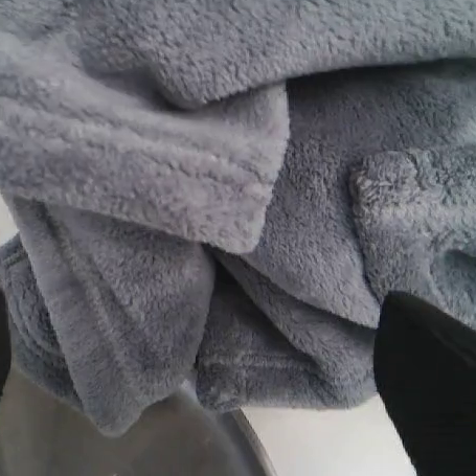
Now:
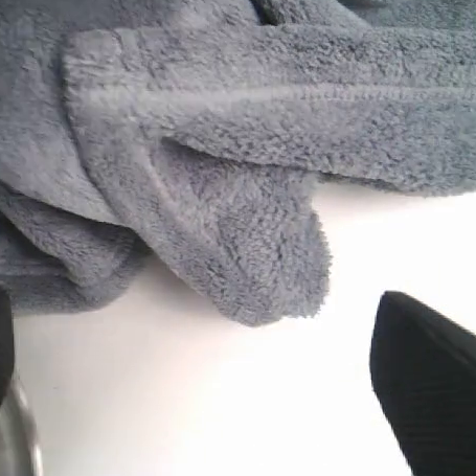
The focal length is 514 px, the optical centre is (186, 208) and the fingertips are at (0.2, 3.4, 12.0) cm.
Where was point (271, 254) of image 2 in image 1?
out of view
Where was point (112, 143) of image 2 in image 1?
[404, 258]
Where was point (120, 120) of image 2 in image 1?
[414, 236]
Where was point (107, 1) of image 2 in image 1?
[386, 120]
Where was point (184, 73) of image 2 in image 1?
out of view
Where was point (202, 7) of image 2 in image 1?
out of view
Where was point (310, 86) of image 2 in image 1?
out of view
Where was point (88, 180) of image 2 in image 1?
[368, 290]
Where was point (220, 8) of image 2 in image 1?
out of view
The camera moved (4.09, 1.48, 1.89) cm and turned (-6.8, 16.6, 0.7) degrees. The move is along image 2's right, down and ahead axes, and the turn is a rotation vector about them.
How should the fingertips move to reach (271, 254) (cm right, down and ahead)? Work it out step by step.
Same point in image 1: out of view, so can't triangulate
Estimated depth ≈ 18.6 cm
Right of the camera = (x - centre x) * depth / focal length = (271 - 186) * 18.6 / 514 = 3.1 cm
Down from the camera = (y - centre y) * depth / focal length = (254 - 208) * 18.6 / 514 = 1.7 cm
Offset = (right, down, depth) - fingertips = (3.1, 1.7, 18.6) - (0.2, 3.4, 12.0) = (2.9, -1.7, 6.6) cm
Between the fingers? no
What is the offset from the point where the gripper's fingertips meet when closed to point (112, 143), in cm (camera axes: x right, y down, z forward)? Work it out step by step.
Same point in image 1: (404, 258)
Lens distortion: small
Without the rotation = (404, 258) rotated by (6.8, -16.6, -0.7) degrees = (243, 193)
Disparity in x = 243 - 112 = 131 px
Pixels from centre = 243 - 186 = 57 px
Depth = (focal length * move right - pixels from centre * move ahead) / disparity = (514 * 4.09 - 57 * 1.89) / 131 = (2102.26 - 107.73) / 131 = 1994.53 / 131 = 15.2 cm
Right of the camera = (x - centre x) * depth / focal length = (112 - 186) * 15.2 / 514 = -2.2 cm
Down from the camera = (y - centre y) * depth / focal length = (143 - 208) * 15.2 / 514 = -1.9 cm
Offset = (right, down, depth) - fingertips = (-2.2, -1.9, 15.2) - (0.2, 3.4, 12.0) = (-2.4, -5.3, 3.2) cm
Between the fingers? no
